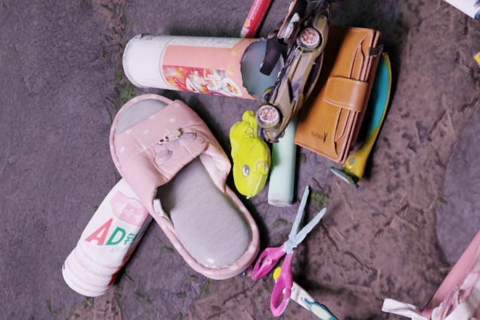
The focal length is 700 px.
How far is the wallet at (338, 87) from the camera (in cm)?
68.8
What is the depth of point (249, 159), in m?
0.746
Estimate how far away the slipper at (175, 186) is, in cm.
79.6
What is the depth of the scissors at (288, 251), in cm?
71.4
